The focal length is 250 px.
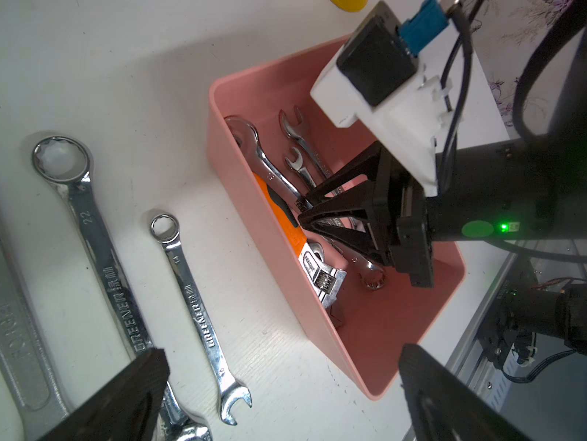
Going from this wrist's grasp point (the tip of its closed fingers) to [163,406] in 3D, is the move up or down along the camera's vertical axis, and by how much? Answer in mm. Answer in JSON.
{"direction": "down", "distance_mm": 83}

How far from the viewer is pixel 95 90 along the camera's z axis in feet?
0.605

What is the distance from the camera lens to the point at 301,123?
26.6 centimetres

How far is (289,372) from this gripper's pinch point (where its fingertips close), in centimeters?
16.9

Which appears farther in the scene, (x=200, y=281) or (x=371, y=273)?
(x=371, y=273)

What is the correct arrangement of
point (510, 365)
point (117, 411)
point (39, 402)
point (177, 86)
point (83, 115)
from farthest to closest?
point (510, 365) → point (177, 86) → point (83, 115) → point (39, 402) → point (117, 411)

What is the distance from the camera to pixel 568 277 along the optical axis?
0.531 m

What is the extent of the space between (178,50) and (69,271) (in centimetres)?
19.1

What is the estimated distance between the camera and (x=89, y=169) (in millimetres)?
174

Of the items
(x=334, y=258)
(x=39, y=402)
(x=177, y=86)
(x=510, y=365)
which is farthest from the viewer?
(x=510, y=365)

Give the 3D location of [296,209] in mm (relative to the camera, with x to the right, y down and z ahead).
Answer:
(3, -10, 246)

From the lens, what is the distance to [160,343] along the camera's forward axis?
0.626ft

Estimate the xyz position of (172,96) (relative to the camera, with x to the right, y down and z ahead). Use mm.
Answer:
(-105, -101, 210)

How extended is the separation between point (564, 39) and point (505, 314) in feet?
1.425

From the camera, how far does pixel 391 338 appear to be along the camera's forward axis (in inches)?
8.56

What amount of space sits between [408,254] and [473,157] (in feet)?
0.228

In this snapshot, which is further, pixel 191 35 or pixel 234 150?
pixel 191 35

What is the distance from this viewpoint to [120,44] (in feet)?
0.646

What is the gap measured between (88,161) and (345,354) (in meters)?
0.225

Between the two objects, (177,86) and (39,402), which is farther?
(177,86)

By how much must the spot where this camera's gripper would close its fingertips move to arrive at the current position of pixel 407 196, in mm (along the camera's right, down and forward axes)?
(72, -63, 57)

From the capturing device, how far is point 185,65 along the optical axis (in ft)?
0.718

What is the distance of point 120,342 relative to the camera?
0.179 meters

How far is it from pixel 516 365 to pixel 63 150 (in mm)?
642

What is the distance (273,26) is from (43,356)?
1.104ft

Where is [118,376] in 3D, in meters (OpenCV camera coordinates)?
(-0.054, 0.045, 0.075)

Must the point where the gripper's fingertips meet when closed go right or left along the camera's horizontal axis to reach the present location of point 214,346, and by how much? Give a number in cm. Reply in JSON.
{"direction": "left", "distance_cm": 6.4}
